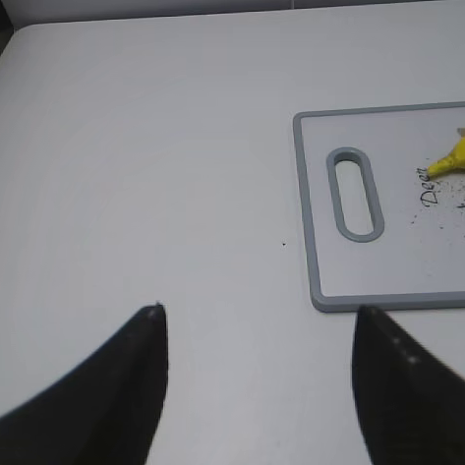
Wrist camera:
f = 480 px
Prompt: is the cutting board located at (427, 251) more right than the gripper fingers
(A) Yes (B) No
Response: (A)

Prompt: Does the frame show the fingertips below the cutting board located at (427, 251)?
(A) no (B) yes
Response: (B)

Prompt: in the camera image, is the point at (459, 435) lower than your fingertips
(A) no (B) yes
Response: (B)

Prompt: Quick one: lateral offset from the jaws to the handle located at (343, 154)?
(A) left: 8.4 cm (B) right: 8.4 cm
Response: (B)

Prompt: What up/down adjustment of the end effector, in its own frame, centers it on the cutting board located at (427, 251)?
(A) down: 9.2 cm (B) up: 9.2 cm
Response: (A)

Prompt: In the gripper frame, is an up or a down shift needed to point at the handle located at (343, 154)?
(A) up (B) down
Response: (B)

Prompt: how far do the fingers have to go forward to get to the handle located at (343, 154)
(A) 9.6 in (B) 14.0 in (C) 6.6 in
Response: (B)

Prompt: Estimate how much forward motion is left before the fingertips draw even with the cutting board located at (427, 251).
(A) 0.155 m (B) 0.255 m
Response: (B)

